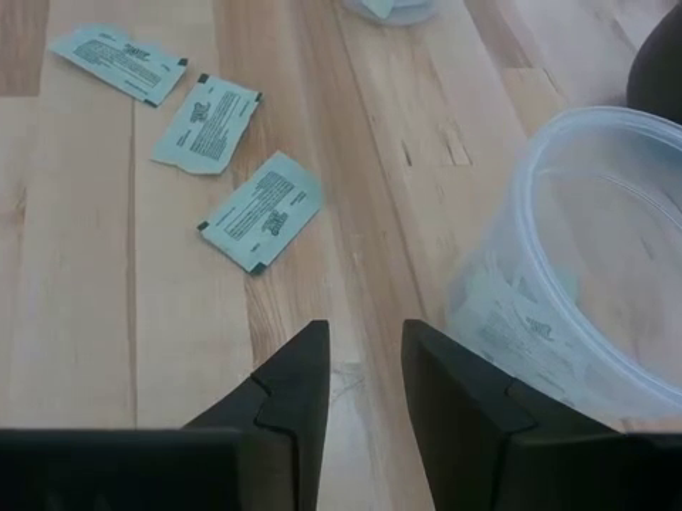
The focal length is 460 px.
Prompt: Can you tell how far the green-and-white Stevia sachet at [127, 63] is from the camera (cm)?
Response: It's 23.9 centimeters away.

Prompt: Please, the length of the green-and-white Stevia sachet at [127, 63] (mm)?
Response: I'd guess 61 millimeters.

